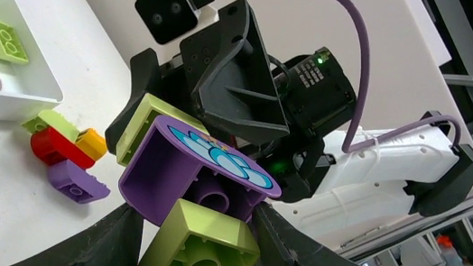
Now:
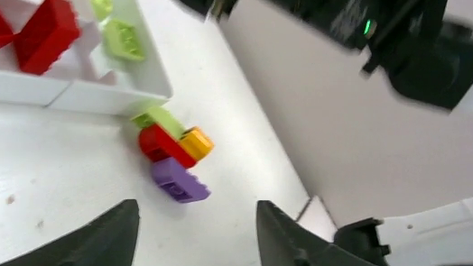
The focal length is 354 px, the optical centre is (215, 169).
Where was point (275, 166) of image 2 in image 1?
hidden
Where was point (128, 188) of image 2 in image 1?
[25, 194]
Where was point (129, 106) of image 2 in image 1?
[18, 111]
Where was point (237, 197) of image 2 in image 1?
hidden
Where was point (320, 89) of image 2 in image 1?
hidden
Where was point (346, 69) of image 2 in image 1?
hidden
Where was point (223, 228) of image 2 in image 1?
hidden
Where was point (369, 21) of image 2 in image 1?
moved
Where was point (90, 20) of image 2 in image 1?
out of view
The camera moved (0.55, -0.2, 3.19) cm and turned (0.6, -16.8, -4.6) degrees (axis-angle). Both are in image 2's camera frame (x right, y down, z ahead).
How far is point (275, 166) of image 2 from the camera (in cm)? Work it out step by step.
Same point in image 1: hidden, so can't triangulate
Estimated depth ≈ 67.4 cm
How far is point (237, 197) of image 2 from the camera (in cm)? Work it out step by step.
Same point in image 1: hidden, so can't triangulate
Estimated depth ≈ 50.9 cm
